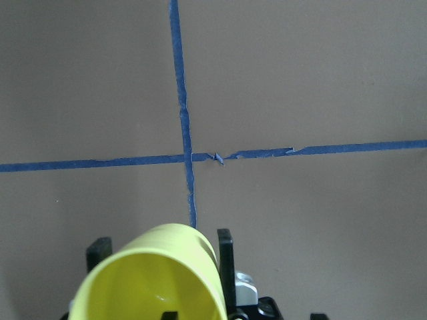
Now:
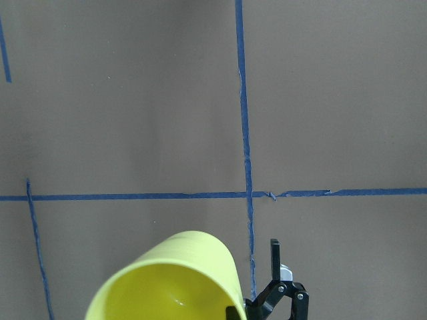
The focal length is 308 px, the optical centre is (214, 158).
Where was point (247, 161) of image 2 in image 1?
[183, 111]
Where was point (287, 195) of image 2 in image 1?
[239, 157]
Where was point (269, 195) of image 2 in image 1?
[215, 158]
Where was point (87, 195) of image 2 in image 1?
out of view
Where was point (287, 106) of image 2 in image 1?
[236, 31]
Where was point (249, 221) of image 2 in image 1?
[190, 192]
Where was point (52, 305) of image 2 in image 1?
out of view
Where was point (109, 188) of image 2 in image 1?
out of view
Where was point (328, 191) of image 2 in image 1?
[290, 149]
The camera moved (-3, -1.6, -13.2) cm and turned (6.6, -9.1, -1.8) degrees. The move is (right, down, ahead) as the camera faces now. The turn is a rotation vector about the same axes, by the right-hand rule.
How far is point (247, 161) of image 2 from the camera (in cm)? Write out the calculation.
Same point in image 1: (183, 111)
Lens distortion: small
Corrected for the turn = (183, 111) rotated by (-6.6, 9.1, 1.8) degrees = (233, 147)
Shift in x = 233 - 247 = -14 px
Pixels from centre = 233 - 214 = 19 px
Depth = (focal length * move right - pixels from centre * move ahead) / shift = (308 * (-3) - 19 * (-13.2)) / (-14) = (-924 - (-250.8)) / (-14) = -673.2 / (-14) = 48.1 cm
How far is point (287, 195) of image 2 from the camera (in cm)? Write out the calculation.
Same point in image 1: (239, 157)
Lens distortion: small
Corrected for the turn = (239, 157) rotated by (-6.6, 9.1, 1.8) degrees = (289, 195)
Shift in x = 289 - 287 = 2 px, too small to triangulate
Estimated depth ≈ 48.7 cm
